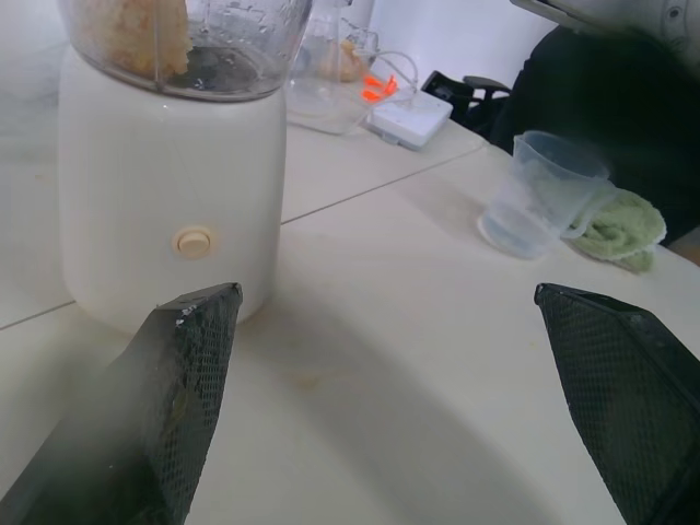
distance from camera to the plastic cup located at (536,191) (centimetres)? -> Approx. 42.7 centimetres
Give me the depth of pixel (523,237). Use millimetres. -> Approx. 451 millimetres
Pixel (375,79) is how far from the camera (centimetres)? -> Approx. 70.6 centimetres
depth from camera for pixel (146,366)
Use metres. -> Approx. 0.059 metres
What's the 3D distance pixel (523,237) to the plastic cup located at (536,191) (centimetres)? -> Approx. 5.1 centimetres
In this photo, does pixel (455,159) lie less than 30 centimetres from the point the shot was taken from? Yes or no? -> No
